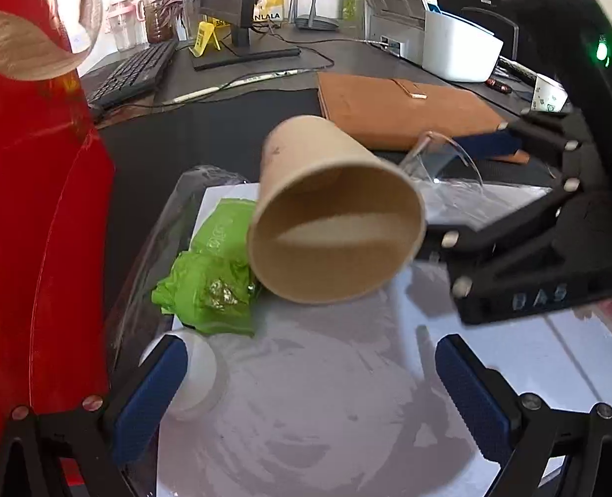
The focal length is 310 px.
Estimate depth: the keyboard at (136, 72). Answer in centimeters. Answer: 40 centimeters
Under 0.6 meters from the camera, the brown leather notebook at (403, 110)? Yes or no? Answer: yes
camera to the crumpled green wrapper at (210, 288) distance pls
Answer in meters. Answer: 0.13 meters
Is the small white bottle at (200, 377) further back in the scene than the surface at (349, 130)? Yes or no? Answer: no
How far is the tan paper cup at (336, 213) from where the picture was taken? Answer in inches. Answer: 7 inches
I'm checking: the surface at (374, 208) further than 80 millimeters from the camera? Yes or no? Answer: yes
